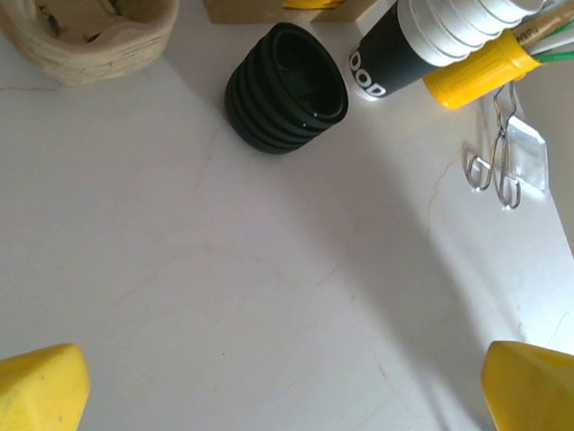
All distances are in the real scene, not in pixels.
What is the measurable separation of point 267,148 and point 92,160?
5.55 inches

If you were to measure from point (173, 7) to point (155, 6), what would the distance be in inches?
0.55

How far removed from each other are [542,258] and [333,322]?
0.39 meters

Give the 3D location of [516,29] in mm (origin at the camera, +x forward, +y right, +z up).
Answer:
(424, 244, 198)

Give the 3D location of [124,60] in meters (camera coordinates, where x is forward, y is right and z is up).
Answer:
(0.256, -0.107, 0.101)

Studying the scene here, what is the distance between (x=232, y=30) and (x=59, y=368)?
0.37m

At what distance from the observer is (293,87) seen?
33.6cm

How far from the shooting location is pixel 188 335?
29.6 centimetres

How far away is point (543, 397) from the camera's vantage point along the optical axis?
0.246 ft

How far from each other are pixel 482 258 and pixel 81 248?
453 millimetres

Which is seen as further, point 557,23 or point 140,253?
point 557,23

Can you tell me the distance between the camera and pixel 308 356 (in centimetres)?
34.3

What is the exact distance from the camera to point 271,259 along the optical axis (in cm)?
34.7

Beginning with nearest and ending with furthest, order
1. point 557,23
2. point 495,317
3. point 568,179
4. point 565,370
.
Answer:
point 565,370 → point 557,23 → point 495,317 → point 568,179

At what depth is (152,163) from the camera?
31.2 cm

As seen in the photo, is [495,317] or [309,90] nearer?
[309,90]

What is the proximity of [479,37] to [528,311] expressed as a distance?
36.6cm

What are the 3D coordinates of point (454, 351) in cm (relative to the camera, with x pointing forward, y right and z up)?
(43.7, 18.4, -15.0)

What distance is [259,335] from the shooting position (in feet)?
1.06

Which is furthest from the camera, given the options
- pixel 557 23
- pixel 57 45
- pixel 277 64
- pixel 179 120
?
pixel 557 23

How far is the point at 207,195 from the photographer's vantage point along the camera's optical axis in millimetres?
330

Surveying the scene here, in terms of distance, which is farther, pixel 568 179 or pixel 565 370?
pixel 568 179

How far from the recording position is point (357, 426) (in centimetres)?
35.3
